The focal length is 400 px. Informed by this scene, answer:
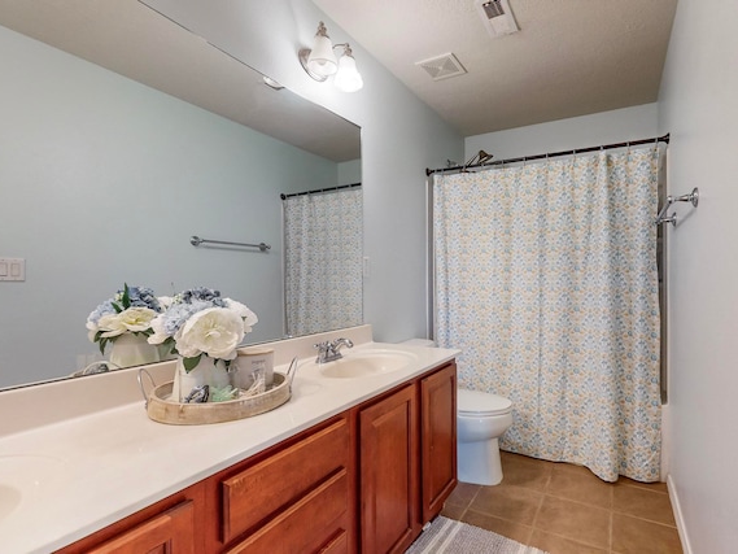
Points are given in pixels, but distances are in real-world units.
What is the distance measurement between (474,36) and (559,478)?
240 centimetres

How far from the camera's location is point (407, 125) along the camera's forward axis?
8.56 ft

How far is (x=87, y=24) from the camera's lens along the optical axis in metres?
1.09

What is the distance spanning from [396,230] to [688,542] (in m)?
1.92

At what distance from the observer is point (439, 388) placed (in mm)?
1761

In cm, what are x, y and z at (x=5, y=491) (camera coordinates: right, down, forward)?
(-64, 38, 69)

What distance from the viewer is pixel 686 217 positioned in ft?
5.49

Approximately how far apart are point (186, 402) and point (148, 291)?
388mm

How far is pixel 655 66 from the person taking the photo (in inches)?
94.2

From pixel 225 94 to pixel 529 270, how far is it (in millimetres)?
1966

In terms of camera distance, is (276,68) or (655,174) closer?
(276,68)

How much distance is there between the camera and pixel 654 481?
2231 mm

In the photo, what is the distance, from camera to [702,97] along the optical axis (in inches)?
55.0

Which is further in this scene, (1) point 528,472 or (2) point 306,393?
(1) point 528,472

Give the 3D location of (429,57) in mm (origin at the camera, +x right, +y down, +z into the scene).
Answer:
(333, -1210, 2240)

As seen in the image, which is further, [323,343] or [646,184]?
[646,184]

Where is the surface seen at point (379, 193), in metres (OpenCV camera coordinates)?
(0.06, -0.47, 2.30)

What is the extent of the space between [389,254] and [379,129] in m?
0.73

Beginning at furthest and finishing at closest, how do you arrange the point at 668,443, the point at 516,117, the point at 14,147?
1. the point at 516,117
2. the point at 668,443
3. the point at 14,147

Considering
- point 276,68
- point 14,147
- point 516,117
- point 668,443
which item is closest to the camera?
point 14,147

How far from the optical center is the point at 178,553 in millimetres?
699

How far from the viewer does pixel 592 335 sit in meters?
2.35

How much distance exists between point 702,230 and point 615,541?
4.34ft
